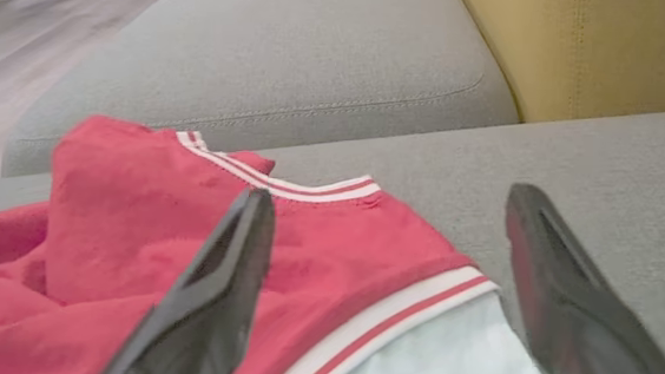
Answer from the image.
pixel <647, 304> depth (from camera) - 23 cm
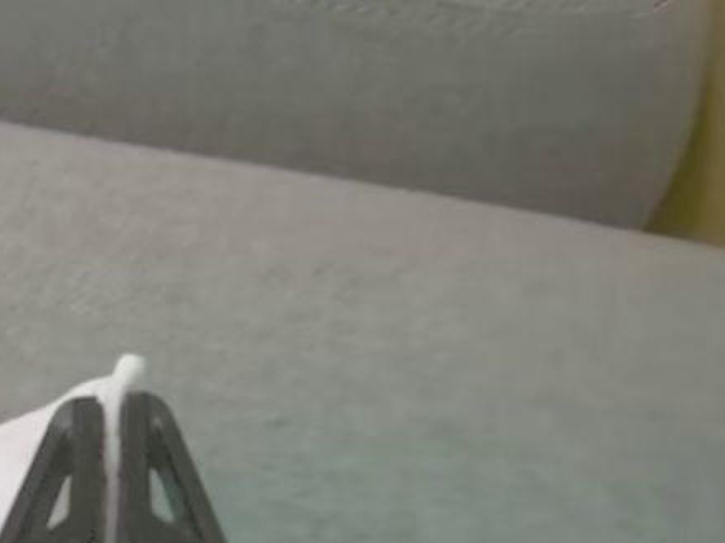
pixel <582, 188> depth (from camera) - 35 cm
